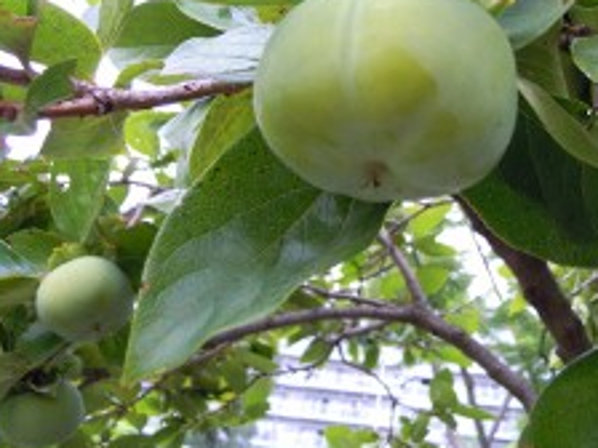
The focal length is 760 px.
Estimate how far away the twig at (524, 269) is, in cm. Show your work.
Edges: (461, 198), (571, 360)
Actual size ≈ 11.7 cm
Size in pixels = √((571 − 461)² + (360 − 198)²) = 196 px
Depth = focal length × actual size / size in pixels = 760 × 11.7 / 196 = 45.4 cm
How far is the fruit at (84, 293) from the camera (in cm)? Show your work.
Edges: (34, 296), (134, 296)
Actual size ≈ 6.2 cm
Size in pixels = 134 − 34 = 100 px
Depth = focal length × actual size / size in pixels = 760 × 6.2 / 100 = 47.1 cm
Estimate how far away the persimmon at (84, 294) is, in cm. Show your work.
Edges: (34, 299), (134, 299)
Actual size ≈ 6.2 cm
Size in pixels = 134 − 34 = 100 px
Depth = focal length × actual size / size in pixels = 760 × 6.2 / 100 = 47.1 cm
